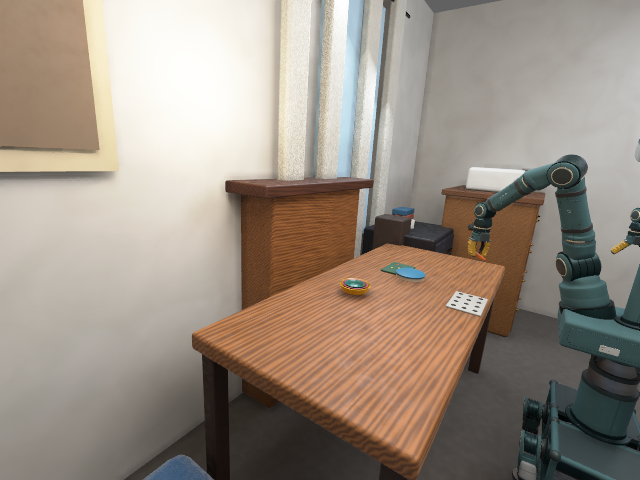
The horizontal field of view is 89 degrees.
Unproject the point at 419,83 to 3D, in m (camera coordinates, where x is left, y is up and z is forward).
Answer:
(-1.053, 1.656, 3.416)

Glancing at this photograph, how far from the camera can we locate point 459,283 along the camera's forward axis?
5.883ft

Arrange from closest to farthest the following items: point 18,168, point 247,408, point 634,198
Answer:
point 18,168 < point 247,408 < point 634,198

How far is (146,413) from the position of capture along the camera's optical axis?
4.822ft

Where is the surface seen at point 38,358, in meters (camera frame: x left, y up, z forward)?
(0.951, -0.400, 1.090)

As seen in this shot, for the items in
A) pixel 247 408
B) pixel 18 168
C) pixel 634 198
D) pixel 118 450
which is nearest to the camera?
pixel 18 168

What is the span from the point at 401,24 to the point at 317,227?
1874 mm

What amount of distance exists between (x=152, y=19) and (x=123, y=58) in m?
0.195

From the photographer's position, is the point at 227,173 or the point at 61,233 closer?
the point at 61,233

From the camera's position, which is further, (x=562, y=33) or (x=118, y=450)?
(x=562, y=33)

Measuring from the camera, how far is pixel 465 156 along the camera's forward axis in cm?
344.7

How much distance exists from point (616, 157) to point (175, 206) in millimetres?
3511

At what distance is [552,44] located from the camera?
113.63 inches

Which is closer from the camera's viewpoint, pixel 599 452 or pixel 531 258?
pixel 599 452

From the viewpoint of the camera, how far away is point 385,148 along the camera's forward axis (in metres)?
2.747

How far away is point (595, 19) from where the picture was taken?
270.3 cm

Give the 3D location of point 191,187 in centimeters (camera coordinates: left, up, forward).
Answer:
(57.4, 23.4, 144.2)

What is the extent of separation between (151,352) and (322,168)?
1373 millimetres

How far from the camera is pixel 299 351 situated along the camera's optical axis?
3.576 ft

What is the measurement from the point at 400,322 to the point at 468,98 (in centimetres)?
295.5

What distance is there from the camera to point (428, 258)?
2225 millimetres

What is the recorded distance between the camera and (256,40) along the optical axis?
1.582 metres

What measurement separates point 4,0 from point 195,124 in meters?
0.639
